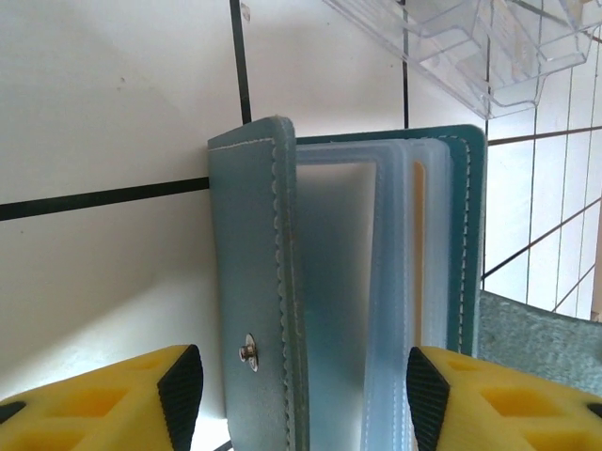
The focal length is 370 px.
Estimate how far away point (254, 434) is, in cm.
11.1
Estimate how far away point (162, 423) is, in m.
0.071
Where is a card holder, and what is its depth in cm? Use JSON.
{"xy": [343, 270], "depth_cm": 9.8}
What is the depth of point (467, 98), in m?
0.235
